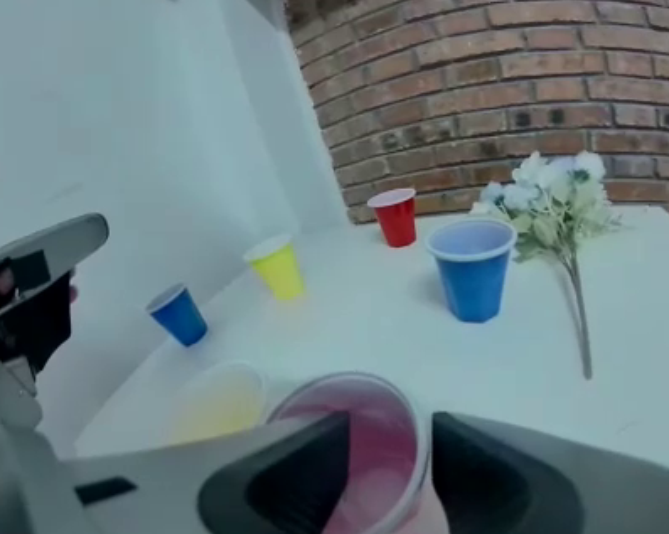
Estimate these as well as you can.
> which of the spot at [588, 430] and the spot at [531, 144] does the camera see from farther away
The spot at [531, 144] is more distant.
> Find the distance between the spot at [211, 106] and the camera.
About 57.0 cm from the camera.
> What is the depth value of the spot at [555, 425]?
Looks like 9.7 cm.
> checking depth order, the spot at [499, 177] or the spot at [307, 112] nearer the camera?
The closer one is the spot at [499, 177].
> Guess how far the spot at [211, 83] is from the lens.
53.7 cm from the camera.
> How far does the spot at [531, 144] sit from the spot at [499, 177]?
Best guess: 10.9 cm.
